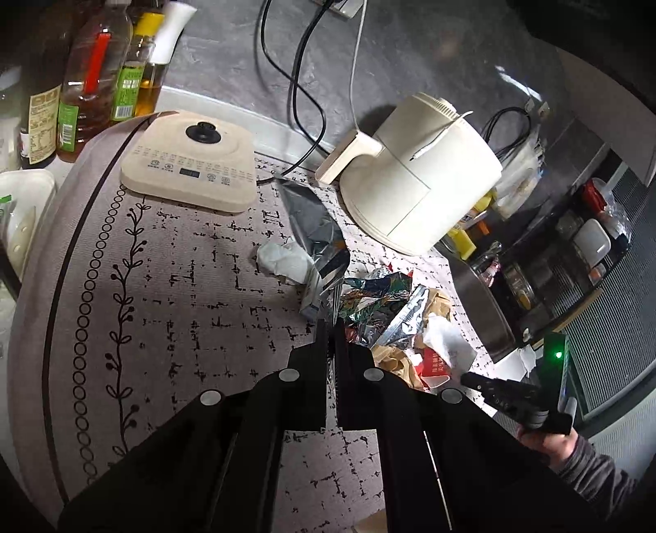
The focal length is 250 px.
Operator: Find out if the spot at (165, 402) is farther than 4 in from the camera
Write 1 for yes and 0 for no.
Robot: 1
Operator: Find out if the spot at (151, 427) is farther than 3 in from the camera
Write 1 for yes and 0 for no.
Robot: 1
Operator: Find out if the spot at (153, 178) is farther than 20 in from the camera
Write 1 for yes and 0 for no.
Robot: 0
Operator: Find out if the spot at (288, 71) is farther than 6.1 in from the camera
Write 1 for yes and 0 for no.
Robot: 1
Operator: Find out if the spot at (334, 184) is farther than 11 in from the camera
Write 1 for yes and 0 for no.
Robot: 1
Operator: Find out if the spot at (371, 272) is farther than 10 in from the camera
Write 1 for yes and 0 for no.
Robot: 1
